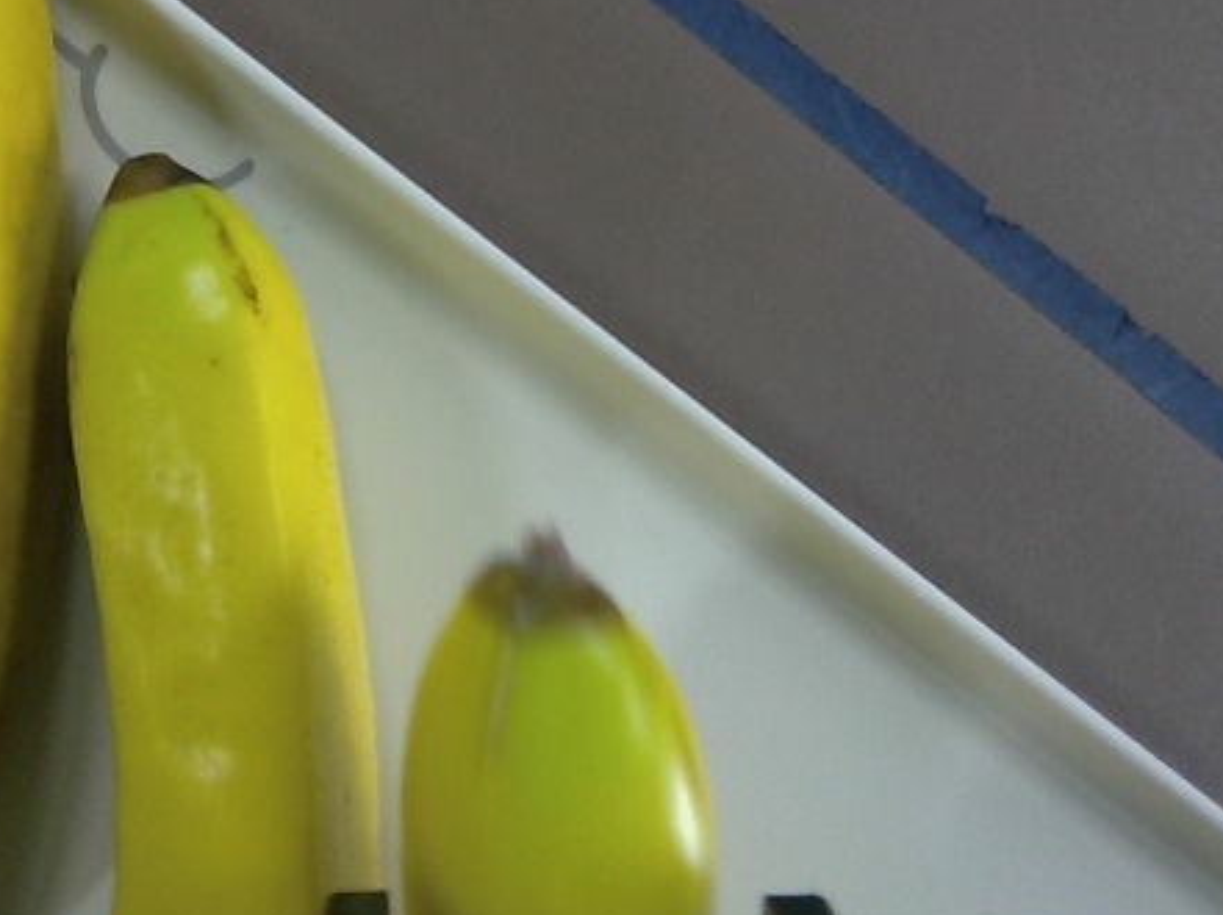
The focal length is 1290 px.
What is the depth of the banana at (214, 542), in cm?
17.8
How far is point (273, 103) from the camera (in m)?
0.201
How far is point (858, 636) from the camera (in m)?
0.207
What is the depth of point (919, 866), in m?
0.205
